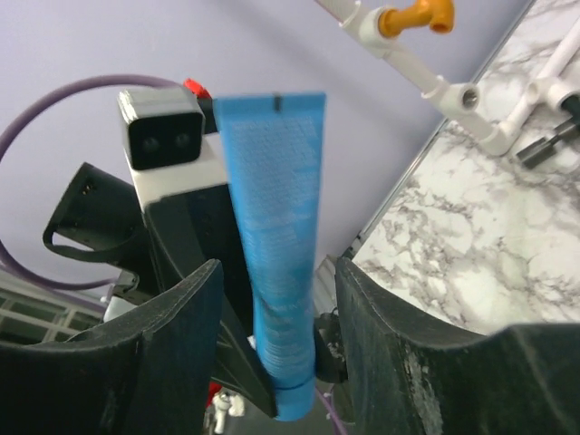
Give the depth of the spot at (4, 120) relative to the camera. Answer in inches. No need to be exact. 22 inches.
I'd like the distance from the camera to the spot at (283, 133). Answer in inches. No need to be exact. 5 inches.
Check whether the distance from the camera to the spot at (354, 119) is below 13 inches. No.
